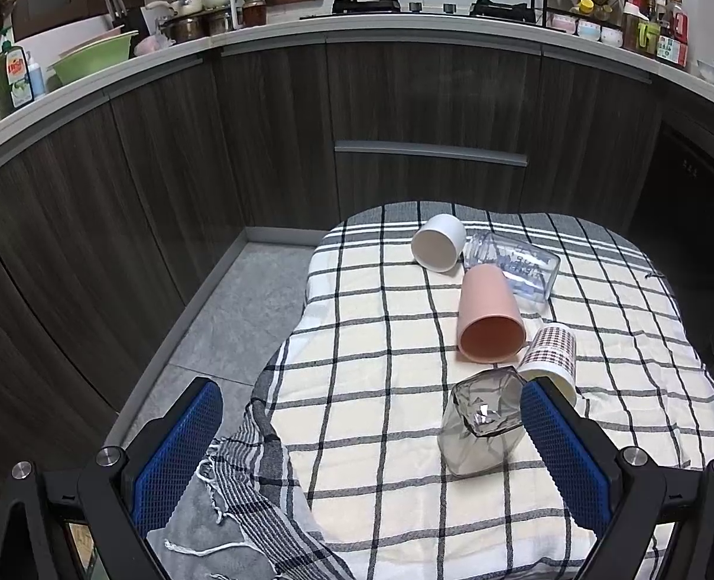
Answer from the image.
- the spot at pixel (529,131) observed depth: 90.2 centimetres
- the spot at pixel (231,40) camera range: 85.9 centimetres
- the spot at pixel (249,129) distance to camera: 109.5 centimetres
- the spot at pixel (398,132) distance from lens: 101.1 centimetres
